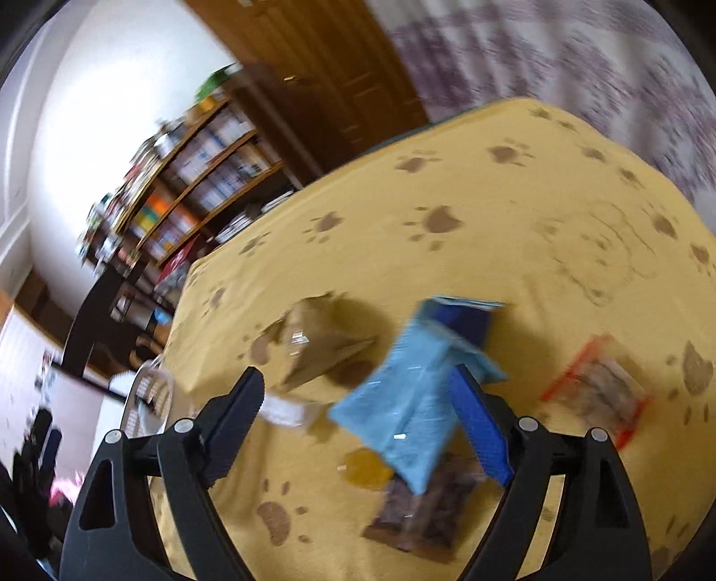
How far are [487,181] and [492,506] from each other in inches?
12.22

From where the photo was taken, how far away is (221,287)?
427 millimetres

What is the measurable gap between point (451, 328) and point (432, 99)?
1.33 meters

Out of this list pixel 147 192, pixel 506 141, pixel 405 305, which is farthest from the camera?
pixel 147 192

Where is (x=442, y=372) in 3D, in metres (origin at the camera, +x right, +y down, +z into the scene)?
(0.045, 0.040, 0.134)

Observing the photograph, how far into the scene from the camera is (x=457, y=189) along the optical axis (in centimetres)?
28.7

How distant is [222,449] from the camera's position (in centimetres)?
6.9

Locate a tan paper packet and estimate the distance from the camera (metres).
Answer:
(318, 344), 0.211 metres

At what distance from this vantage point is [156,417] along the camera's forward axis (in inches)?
9.45

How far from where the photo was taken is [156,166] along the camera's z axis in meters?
1.28

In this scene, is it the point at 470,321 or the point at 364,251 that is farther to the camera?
the point at 364,251

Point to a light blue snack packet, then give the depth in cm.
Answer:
[403, 402], 13.8 cm

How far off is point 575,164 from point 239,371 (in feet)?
1.54

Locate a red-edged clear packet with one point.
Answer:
(600, 389)

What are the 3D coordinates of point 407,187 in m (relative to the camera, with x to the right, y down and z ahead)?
(0.067, -0.138, 0.333)

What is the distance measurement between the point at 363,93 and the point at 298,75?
15.19 inches

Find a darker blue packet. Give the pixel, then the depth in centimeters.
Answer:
(461, 317), 18.9 centimeters

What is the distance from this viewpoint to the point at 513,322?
7.10 inches

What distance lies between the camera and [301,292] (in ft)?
1.06

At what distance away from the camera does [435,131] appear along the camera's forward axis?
0.38 metres

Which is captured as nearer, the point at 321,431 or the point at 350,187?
the point at 321,431

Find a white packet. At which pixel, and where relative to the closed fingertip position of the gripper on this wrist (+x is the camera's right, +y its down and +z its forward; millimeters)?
(287, 411), offset (-60, 64, 87)
